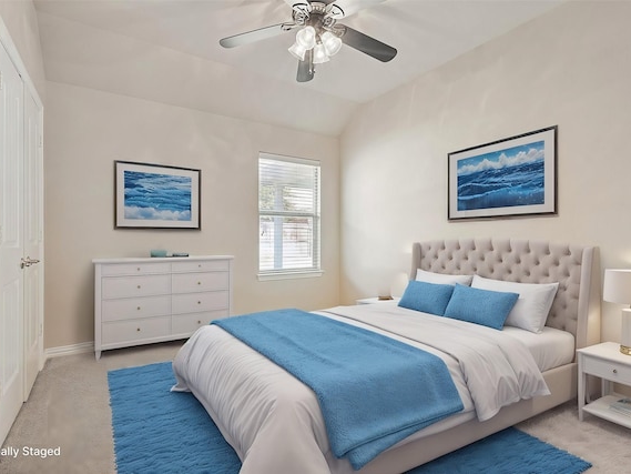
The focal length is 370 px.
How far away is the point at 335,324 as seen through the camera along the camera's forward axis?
8.72ft

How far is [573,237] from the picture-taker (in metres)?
2.84

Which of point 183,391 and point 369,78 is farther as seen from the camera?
point 369,78

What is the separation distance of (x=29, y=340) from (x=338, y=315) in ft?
7.84

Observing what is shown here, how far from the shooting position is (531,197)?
3112 millimetres

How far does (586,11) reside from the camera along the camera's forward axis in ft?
9.05

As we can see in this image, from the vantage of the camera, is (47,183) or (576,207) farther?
(47,183)

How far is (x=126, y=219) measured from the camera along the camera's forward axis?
397 cm

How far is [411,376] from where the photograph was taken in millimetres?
1837

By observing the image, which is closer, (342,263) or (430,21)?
(430,21)

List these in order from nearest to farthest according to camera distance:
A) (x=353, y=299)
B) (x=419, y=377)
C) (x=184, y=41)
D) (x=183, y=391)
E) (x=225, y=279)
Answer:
(x=419, y=377)
(x=183, y=391)
(x=184, y=41)
(x=225, y=279)
(x=353, y=299)

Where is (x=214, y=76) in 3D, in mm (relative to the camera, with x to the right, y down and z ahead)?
(-1121, -1787, 4069)

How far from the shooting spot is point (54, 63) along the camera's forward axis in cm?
347

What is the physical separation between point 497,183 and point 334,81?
7.30ft

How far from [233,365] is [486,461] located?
145cm

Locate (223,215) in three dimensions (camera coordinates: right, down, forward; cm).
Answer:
(-116, -26, 461)

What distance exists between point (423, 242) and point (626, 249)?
70.5 inches

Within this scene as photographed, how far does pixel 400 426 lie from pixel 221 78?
3881mm

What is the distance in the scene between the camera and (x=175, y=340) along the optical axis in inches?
161

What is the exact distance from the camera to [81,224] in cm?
376

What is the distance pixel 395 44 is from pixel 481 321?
265 centimetres

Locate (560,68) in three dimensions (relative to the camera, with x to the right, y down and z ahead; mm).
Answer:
(1947, -1339, 2921)

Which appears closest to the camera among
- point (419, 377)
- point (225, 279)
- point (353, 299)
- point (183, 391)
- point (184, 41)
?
point (419, 377)
